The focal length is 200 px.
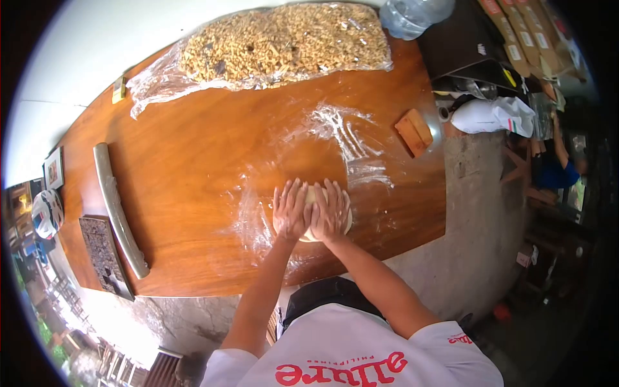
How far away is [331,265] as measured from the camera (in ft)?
2.001

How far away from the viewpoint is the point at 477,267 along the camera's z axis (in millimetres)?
1694

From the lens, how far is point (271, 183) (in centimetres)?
54.3

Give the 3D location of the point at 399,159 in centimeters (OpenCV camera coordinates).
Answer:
(28.4, -10.2, 57.1)

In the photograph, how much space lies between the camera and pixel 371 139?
0.551 m

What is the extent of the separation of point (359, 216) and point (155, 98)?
0.746m

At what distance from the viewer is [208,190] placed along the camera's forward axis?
531mm

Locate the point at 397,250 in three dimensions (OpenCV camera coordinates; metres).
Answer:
(0.323, 0.213, 0.649)

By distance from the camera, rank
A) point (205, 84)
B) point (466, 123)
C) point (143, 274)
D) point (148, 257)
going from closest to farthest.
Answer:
1. point (205, 84)
2. point (143, 274)
3. point (148, 257)
4. point (466, 123)

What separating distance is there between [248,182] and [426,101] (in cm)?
64.1

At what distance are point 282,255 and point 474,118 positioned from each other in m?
1.692

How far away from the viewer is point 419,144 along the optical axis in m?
0.550

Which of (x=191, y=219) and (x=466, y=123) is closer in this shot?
(x=191, y=219)

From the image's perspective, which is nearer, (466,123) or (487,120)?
(487,120)

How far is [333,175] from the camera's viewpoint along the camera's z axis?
555 mm

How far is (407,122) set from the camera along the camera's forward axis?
534 millimetres

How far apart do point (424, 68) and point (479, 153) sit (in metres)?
1.664

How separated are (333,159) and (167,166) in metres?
0.512

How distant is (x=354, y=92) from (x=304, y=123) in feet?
0.585

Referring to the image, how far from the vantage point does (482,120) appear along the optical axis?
1012 millimetres

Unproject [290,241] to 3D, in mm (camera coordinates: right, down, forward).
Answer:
(-48, 129, 505)

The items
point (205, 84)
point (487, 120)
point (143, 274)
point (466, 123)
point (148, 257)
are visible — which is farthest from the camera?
point (466, 123)

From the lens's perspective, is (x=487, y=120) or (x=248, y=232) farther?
(x=487, y=120)
